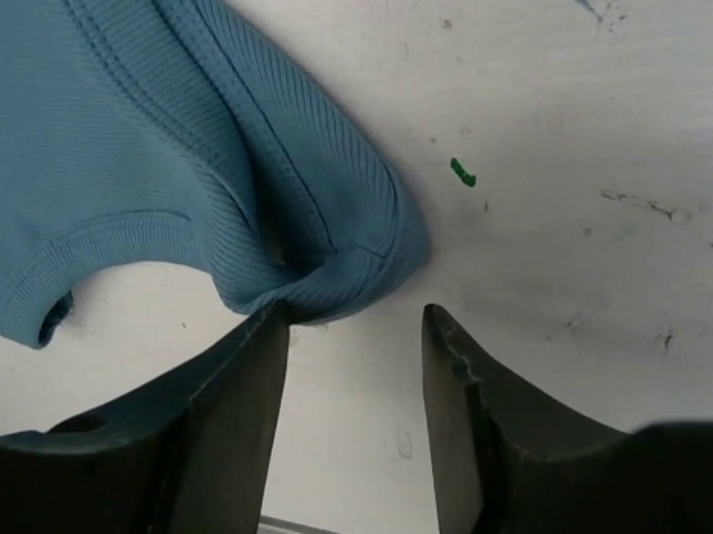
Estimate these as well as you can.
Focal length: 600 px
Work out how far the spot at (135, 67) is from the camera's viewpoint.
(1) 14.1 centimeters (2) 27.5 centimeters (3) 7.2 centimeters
1
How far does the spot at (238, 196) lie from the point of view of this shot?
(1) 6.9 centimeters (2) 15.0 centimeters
2
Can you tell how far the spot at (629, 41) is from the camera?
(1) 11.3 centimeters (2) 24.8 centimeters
1
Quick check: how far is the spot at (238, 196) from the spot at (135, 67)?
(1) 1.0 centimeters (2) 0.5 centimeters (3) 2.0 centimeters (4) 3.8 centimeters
4
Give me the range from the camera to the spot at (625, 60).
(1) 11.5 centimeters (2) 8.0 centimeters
1
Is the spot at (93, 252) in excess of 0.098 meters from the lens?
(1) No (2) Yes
2
